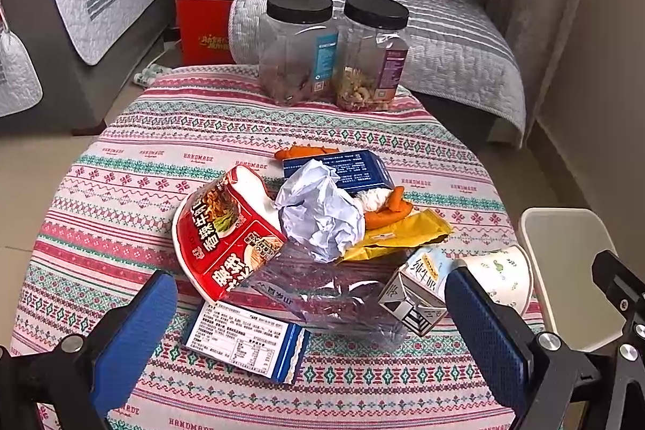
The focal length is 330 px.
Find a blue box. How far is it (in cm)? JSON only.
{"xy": [360, 169], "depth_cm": 36.8}
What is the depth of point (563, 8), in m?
0.52
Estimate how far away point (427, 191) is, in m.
0.41
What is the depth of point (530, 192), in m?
0.78
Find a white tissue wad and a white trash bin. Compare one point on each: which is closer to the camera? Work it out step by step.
White tissue wad: pixel (319, 215), depth ≈ 28.8 cm
White trash bin: pixel (562, 242), depth ≈ 44.4 cm
Comparison: 28.8 < 44.4
Answer: white tissue wad
